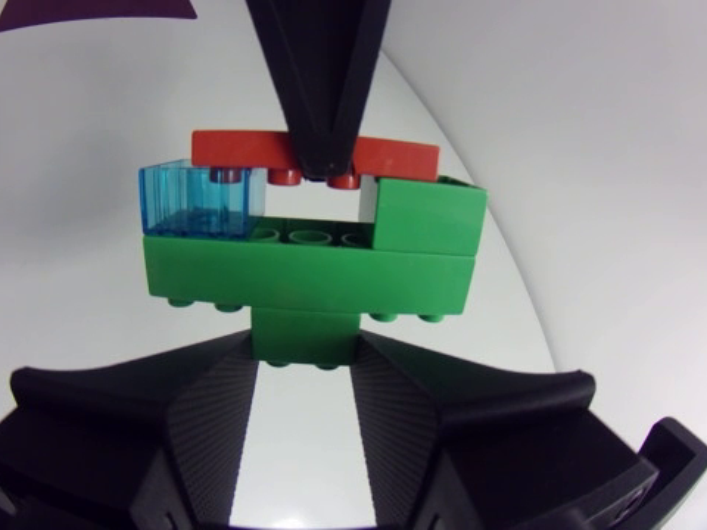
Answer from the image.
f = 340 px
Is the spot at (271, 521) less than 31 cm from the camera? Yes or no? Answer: Yes.
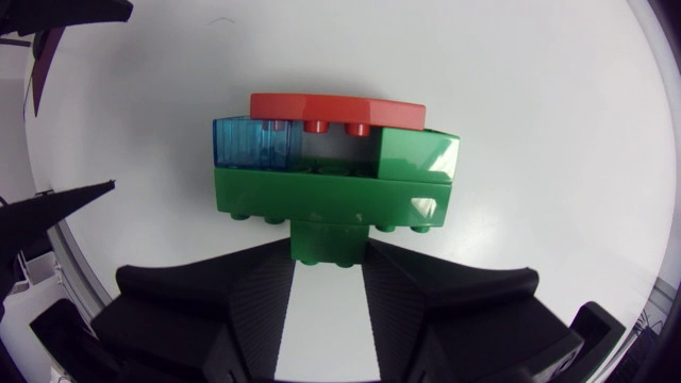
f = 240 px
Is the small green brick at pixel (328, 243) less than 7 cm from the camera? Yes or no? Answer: No.
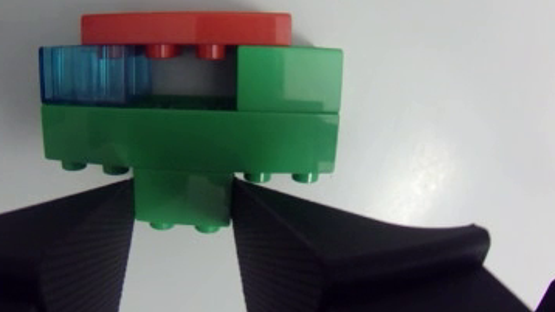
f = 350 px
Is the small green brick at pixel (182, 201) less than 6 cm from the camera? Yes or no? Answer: No.
